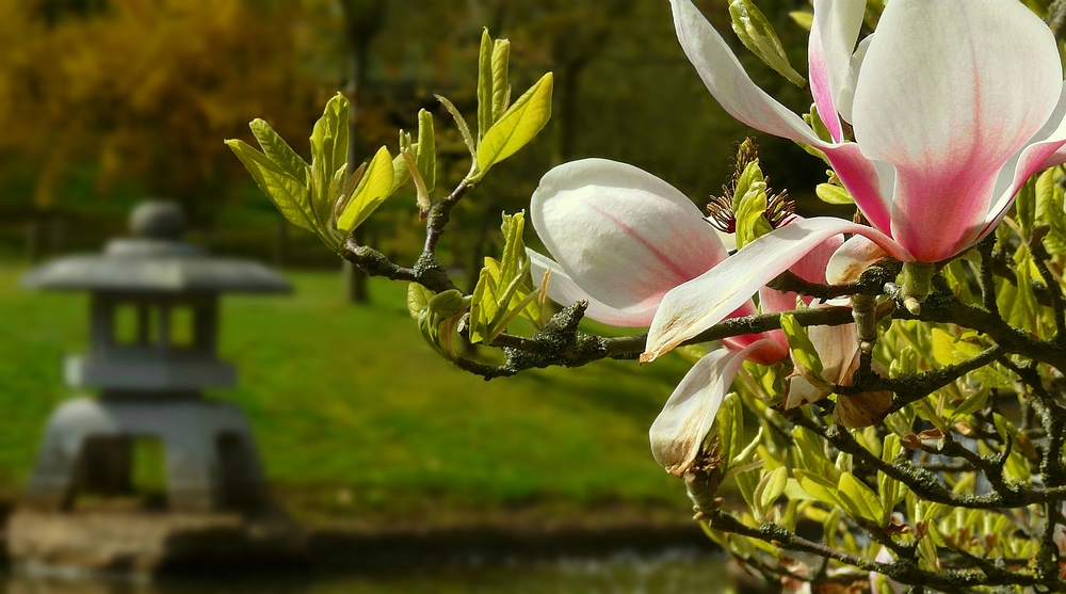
Taking depth into account, what's the distance between the magnolia flower at (641, 268) and the green leaf at (504, 287)? No need to be exact. Tell me briefly.
About 4 cm, straight-line.
How far does the green leaf at (504, 287) lie from the point of view of this shot? No need to be exact. Tell me briefly.
55 cm from the camera.
How far apart, point to point, are the spot at (553, 349) and the white magnolia petal at (743, 278)? No need to be exact. Tell me briefly.
About 6 cm.
The white magnolia petal at (743, 278) is how far from the camera? No need to be exact. Tell me briefly.
Around 53 cm.
From the viewpoint of this shot, is the magnolia flower at (641, 268) under 78 cm away?
yes
In this picture, how far from the camera is the spot at (964, 192)? No need to be exact. Tell me briefly.
Somewhere near 53 cm.
